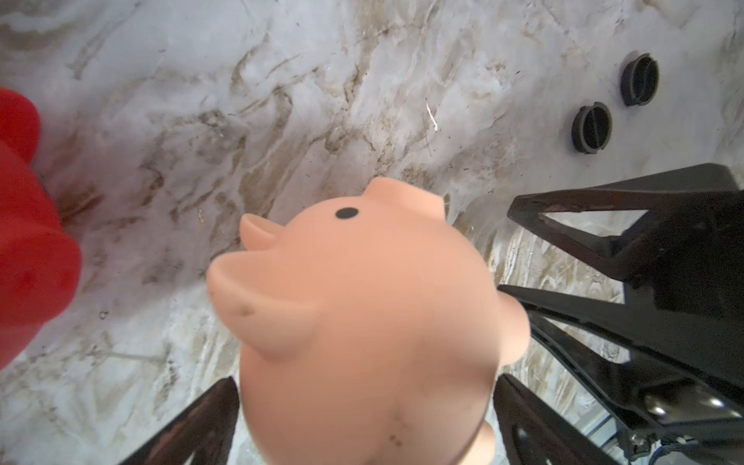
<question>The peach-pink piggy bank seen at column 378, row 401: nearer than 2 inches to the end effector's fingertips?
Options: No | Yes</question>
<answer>Yes</answer>
